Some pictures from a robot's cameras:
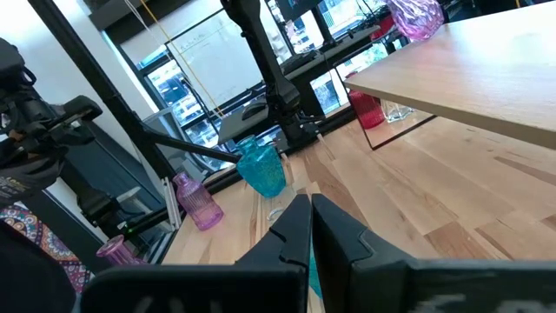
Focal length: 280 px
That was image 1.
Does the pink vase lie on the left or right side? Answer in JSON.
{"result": "right"}
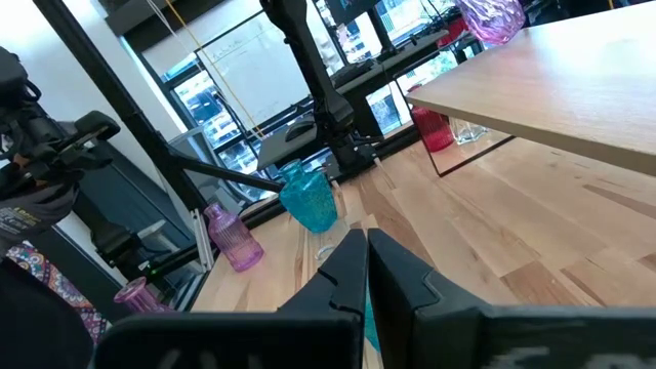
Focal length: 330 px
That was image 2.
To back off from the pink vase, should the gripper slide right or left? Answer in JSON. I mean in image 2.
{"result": "left"}
